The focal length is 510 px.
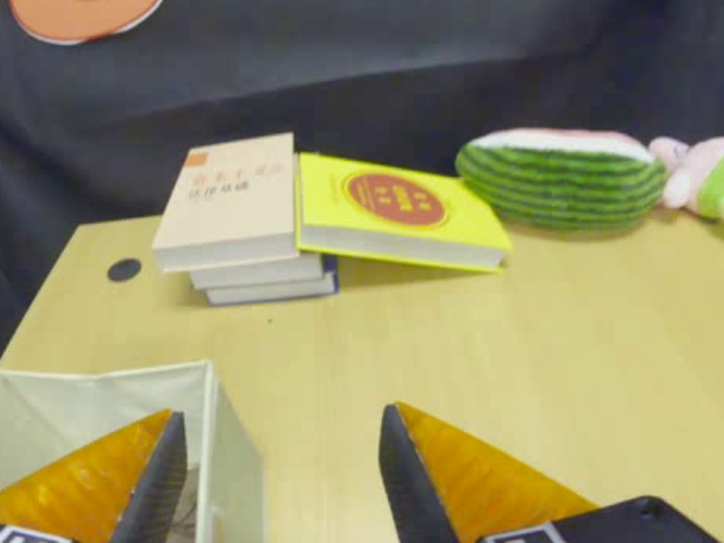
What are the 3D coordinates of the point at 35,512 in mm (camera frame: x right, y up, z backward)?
(-67, -63, -83)

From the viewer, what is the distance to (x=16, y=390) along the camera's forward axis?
1.092 feet

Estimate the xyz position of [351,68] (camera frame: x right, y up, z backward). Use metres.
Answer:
(-0.009, 0.353, -0.726)

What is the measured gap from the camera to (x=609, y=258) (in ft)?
2.023

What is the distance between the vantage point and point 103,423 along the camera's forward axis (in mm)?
372

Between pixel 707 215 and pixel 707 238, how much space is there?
0.145 feet

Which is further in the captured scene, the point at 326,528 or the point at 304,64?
the point at 304,64

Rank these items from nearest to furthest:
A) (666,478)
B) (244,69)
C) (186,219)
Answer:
1. (666,478)
2. (186,219)
3. (244,69)

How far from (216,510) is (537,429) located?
307 mm

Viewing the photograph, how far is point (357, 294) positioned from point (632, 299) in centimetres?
33.7

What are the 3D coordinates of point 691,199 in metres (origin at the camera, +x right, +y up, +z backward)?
(0.493, 0.104, -0.637)

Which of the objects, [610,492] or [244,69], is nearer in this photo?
[610,492]

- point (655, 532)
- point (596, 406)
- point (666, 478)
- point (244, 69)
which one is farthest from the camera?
point (244, 69)

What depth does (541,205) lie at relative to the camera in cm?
65.5

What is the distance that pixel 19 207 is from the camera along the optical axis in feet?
2.728

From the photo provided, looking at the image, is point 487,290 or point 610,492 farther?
point 487,290

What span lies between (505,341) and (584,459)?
0.175m

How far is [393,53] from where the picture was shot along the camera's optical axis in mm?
718

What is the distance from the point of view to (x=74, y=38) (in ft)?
2.087

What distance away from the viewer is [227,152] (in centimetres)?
70.8

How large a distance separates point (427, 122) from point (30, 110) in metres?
0.684

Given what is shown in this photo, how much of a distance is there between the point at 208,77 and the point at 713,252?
0.806 meters

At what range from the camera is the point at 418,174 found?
0.708m
